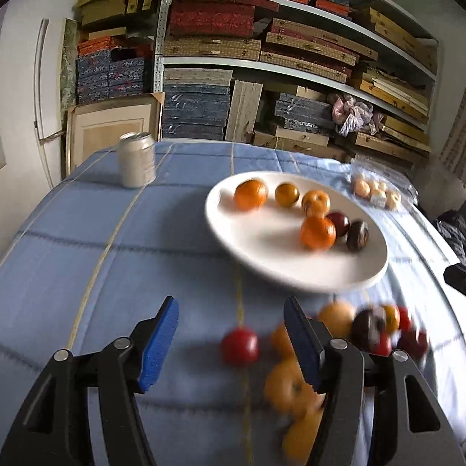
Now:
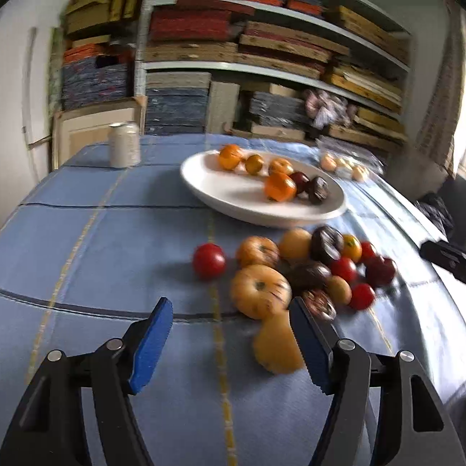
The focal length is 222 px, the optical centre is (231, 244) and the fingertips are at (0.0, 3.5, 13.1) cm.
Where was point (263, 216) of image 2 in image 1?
[299, 282]
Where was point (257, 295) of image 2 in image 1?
[291, 399]
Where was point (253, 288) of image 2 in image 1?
[288, 389]
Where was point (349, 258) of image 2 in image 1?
[388, 334]
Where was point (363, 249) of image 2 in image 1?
[401, 320]
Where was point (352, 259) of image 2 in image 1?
[390, 334]
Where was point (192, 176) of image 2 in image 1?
[217, 219]
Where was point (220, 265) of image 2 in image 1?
[252, 355]
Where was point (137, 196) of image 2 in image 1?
[151, 232]
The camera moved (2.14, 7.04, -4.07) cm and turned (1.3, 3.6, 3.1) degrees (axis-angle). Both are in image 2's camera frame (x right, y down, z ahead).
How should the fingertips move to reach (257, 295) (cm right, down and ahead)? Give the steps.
Match in image 1: (291, 399)
Lens distortion: too large to triangulate
Depth ≈ 16.2 cm
Right of the camera = (x − centre x) × depth ÷ focal length = (257 − 231) × 16.2 ÷ 222 = 1.9 cm
Down from the camera = (y − centre y) × depth ÷ focal length = (295 − 244) × 16.2 ÷ 222 = 3.7 cm
Offset = (right, down, depth) − fingertips = (1.9, 3.7, 16.2) − (0.0, 3.5, 13.1) = (1.9, 0.2, 3.1) cm
If I closed now, would that point be between the fingertips? no
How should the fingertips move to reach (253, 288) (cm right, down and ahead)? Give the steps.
Match in image 1: (288, 389)
Lens distortion: too large to triangulate
Depth ≈ 16.7 cm
Right of the camera = (x − centre x) × depth ÷ focal length = (253 − 231) × 16.7 ÷ 222 = 1.7 cm
Down from the camera = (y − centre y) × depth ÷ focal length = (288 − 244) × 16.7 ÷ 222 = 3.3 cm
Offset = (right, down, depth) − fingertips = (1.7, 3.3, 16.7) − (0.0, 3.5, 13.1) = (1.7, -0.2, 3.6) cm
If I closed now, would that point be between the fingertips? no
